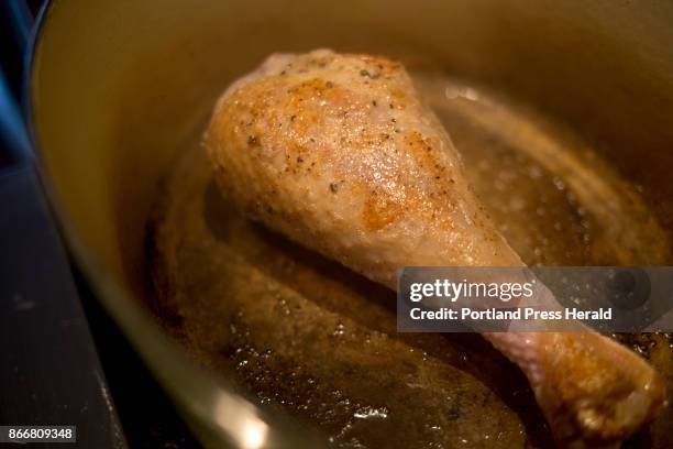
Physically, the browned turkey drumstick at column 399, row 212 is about 190 mm in length.
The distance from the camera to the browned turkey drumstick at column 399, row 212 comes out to 326 mm.
